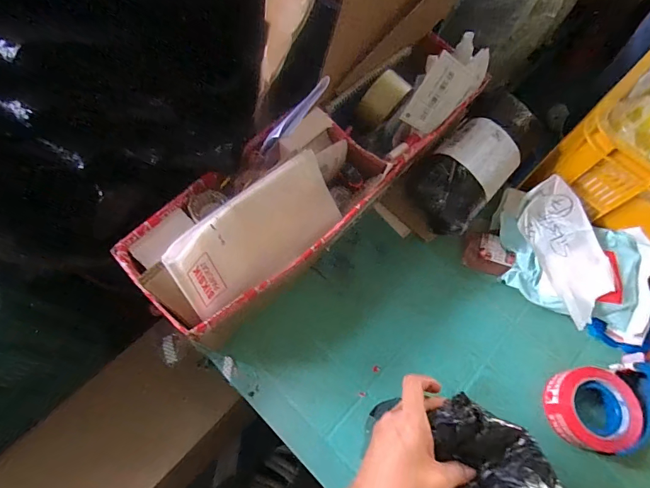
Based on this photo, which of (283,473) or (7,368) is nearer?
(7,368)

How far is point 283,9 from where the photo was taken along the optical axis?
0.454 metres

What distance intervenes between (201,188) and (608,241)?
66.6cm

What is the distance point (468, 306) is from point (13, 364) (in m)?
0.676

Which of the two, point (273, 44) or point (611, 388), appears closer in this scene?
point (273, 44)

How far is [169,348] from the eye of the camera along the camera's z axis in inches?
23.29

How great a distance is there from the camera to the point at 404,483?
312 millimetres

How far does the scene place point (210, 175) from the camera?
1.720 ft

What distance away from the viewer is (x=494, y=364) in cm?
59.9

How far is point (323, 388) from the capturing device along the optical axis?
573mm

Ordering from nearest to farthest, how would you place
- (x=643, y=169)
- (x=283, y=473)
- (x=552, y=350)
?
(x=643, y=169) < (x=552, y=350) < (x=283, y=473)

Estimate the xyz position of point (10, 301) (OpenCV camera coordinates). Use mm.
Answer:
(-358, 66, 429)

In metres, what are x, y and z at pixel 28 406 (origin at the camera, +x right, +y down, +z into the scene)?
(-0.457, 0.250, 0.581)

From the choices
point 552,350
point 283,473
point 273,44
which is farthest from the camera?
point 283,473

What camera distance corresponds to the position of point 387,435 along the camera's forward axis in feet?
1.130

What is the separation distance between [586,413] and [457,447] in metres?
0.358

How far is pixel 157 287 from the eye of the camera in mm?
432

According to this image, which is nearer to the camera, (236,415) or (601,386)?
(601,386)

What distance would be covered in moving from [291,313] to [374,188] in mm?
236

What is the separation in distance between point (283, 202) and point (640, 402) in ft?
1.960

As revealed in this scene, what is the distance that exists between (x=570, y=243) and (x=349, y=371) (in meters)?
0.425

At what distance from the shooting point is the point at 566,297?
0.590m

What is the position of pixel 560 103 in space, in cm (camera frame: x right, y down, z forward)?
(98.5, -58.5, 157.4)
